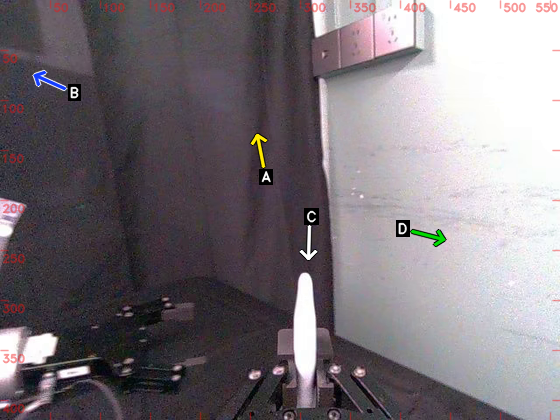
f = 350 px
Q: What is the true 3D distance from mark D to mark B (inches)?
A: 32.7 in.
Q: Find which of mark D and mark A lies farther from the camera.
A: Mark A.
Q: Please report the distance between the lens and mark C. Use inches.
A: 35.5 in.
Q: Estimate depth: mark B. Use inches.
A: 24.1 in.
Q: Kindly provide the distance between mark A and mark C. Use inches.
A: 13.4 in.
